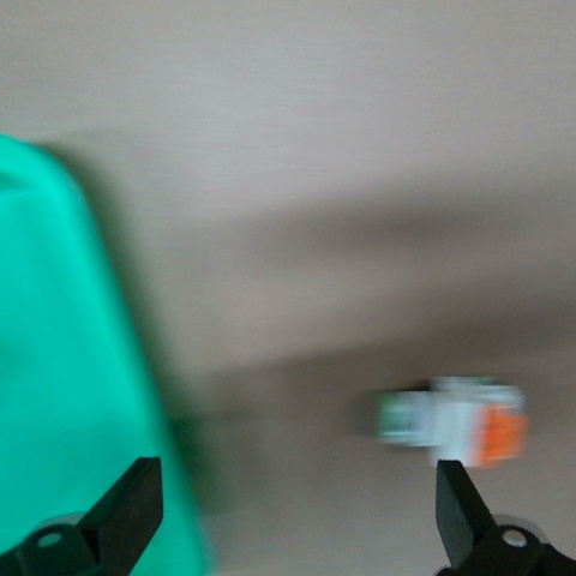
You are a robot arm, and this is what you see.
1. Given the gripper's current pointing direction, how far ahead of the fingertips is the green tray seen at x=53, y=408?
The green tray is 3.7 in ahead.
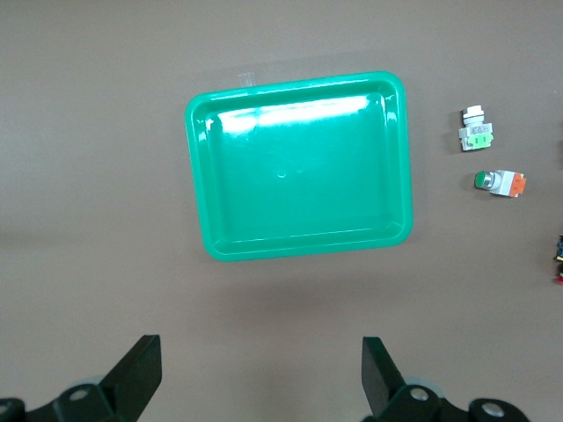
2. Given the gripper's current pointing direction, how far ahead of the fingertips is the green tray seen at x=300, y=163?
The green tray is 15.5 in ahead.
